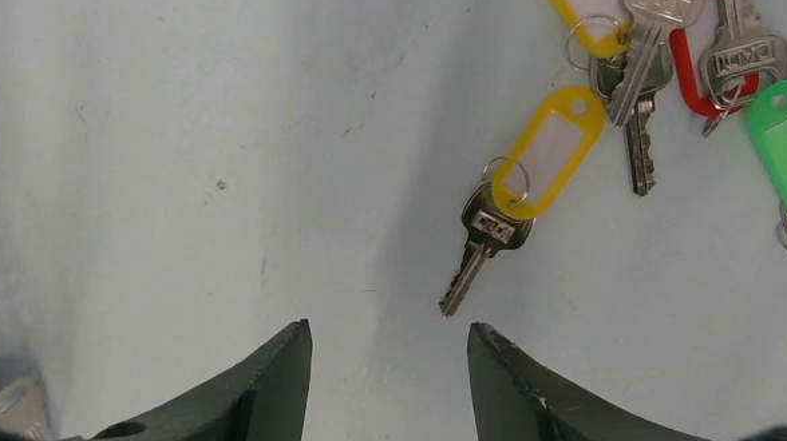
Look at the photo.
If someone at the camera is told to take the rightmost of the two, which do they pick, the green tag at pixel (780, 120) or the yellow-tagged key at pixel (569, 123)?
the green tag
If the photo is flipped horizontally, on which side of the green tag at pixel (780, 120) would the yellow-tagged key at pixel (569, 123) appear: right or left?
right
